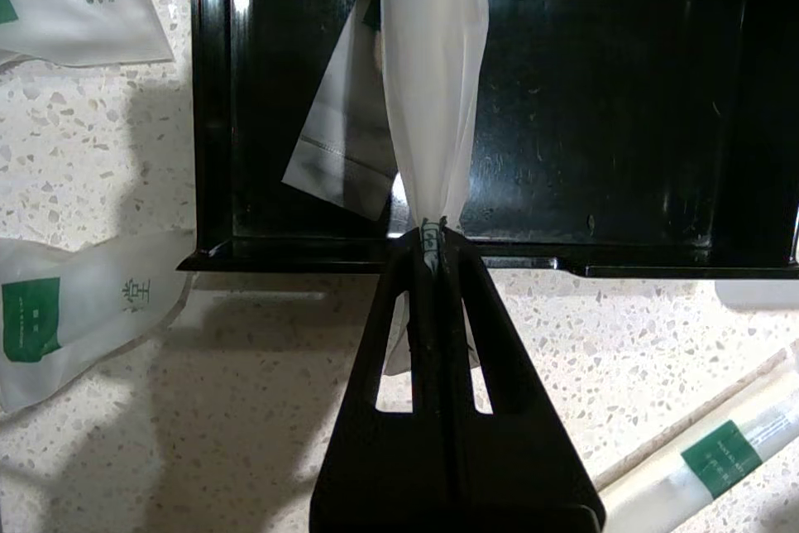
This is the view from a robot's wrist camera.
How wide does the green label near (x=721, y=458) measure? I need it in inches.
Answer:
1.1
